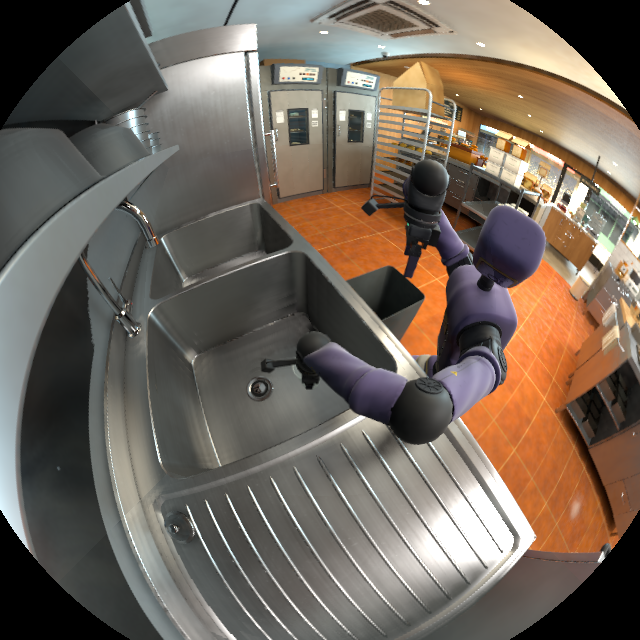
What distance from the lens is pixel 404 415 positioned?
0.711 ft

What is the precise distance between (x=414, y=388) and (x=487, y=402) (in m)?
1.505

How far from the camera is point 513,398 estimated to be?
116.2 centimetres

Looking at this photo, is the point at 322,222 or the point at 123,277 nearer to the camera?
the point at 123,277

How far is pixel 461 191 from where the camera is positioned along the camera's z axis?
2.622 m

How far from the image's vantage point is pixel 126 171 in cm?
12.5

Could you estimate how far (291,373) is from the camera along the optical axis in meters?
0.727

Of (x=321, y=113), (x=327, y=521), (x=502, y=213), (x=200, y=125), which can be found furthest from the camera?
(x=321, y=113)

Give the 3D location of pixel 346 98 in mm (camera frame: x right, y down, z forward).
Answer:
(387, -3234, 2112)

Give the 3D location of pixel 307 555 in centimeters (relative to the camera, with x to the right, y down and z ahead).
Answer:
(-2.0, 37.6, 21.5)

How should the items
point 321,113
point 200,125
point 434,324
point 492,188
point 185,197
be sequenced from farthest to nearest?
point 492,188
point 321,113
point 434,324
point 185,197
point 200,125

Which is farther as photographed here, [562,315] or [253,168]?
[562,315]

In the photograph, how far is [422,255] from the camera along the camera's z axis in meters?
2.197

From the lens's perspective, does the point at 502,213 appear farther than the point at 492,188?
No

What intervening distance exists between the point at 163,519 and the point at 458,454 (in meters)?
0.570

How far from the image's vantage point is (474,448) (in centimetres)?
30.5

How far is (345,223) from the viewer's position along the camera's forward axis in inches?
102.85

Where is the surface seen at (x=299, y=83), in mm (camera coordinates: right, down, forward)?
(-266, -3064, 1727)

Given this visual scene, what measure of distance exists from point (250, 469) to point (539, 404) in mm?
2077

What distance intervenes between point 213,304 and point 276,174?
2.673 ft

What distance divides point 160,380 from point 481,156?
4157mm

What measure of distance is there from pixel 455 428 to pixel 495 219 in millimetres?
368

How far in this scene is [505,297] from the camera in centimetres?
37.7
